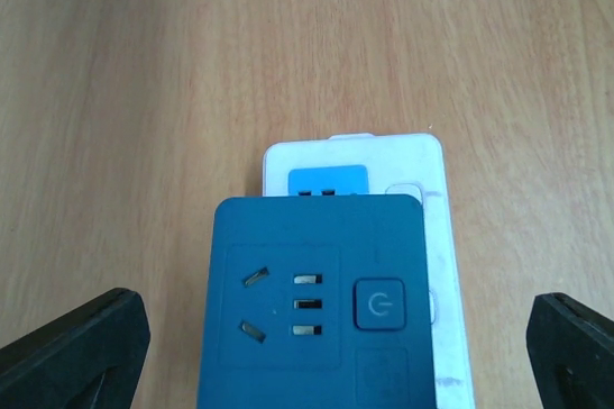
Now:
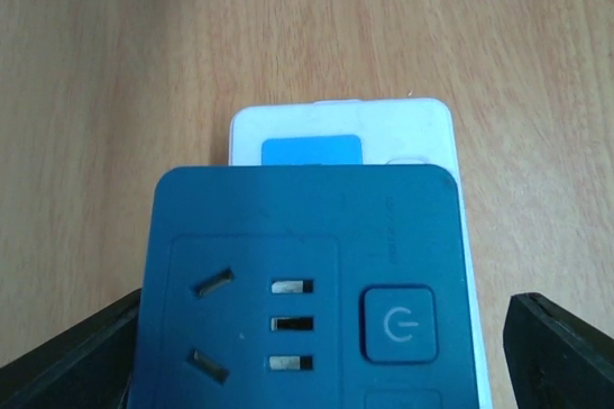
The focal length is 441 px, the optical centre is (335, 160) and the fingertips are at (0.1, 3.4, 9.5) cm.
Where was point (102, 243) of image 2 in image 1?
[178, 245]
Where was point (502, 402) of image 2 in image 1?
[502, 386]
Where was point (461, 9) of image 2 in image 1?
[476, 54]
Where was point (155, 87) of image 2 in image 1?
[219, 119]
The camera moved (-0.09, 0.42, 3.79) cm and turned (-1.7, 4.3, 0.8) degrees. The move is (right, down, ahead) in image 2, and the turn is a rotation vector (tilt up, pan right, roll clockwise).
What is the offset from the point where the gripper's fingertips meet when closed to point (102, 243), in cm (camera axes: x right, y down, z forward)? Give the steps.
In image 1: (178, 245)
Lens distortion: small
Without the rotation = (178, 245) rotated by (1.7, -4.3, -0.8) degrees = (142, 236)
Shift in x = 142 - 102 = 40 px
Pixels from centre = 142 - 335 = -193 px
Depth = (focal length * move right - pixels from centre * move ahead) / shift = (441 * (-0.09) - (-193) * 3.79) / 40 = (-39.69 - (-731.47)) / 40 = 691.78 / 40 = 17.3 cm
Right of the camera = (x - centre x) * depth / focal length = (102 - 335) * 17.3 / 441 = -9.1 cm
Down from the camera = (y - centre y) * depth / focal length = (243 - 160) * 17.3 / 441 = 3.3 cm
Offset = (right, down, depth) - fingertips = (-9.1, 3.3, 17.3) - (0.1, 3.4, 9.5) = (-9.2, -0.1, 7.8) cm
Between the fingers? no
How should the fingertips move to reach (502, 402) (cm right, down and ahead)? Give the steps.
In image 1: (502, 386)
Lens distortion: small
Without the rotation = (502, 386) rotated by (1.7, -4.3, -0.8) degrees = (466, 362)
Shift in y = 362 - 402 = -40 px
Pixels from centre = 362 - 160 = 202 px
Depth = (focal length * move down - pixels from centre * move ahead) / shift = (441 * 0.42 - 202 * 3.79) / (-40) = (185.22 - 765.58) / (-40) = -580.36 / (-40) = 14.5 cm
Right of the camera ~ 5.6 cm
Down from the camera ~ 8.1 cm
Offset = (right, down, depth) - fingertips = (5.6, 8.1, 14.5) - (0.1, 3.4, 9.5) = (5.5, 4.7, 5.0) cm
Between the fingers? no
